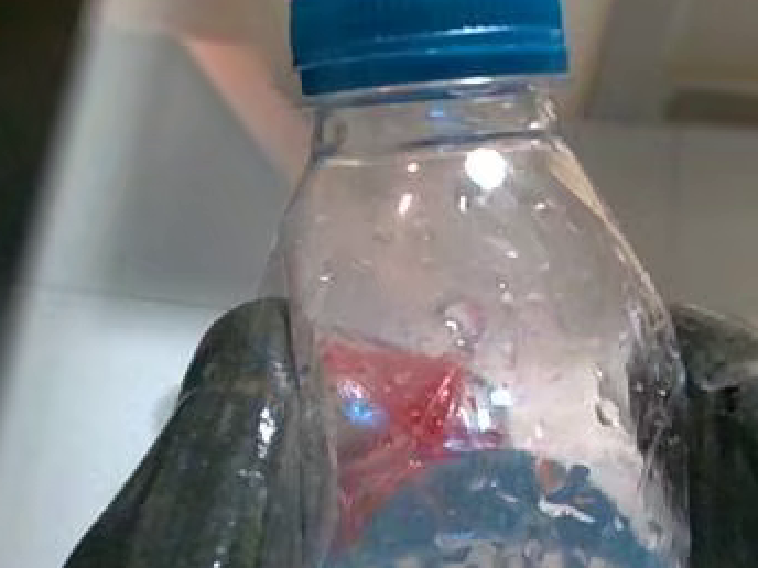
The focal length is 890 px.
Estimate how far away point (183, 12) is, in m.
0.914
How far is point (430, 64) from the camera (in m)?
0.082
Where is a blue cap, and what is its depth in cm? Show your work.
Location: (430, 18)
Endpoints: (288, 36), (562, 10)
Size in the image = √((562 − 288)² + (36 − 10)²) = 275 px
Actual size ≈ 2.7 cm
Distance = focal length × actual size ÷ size in the image = 890 × 2.7 ÷ 275 = 8.7 cm
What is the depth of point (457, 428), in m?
0.085
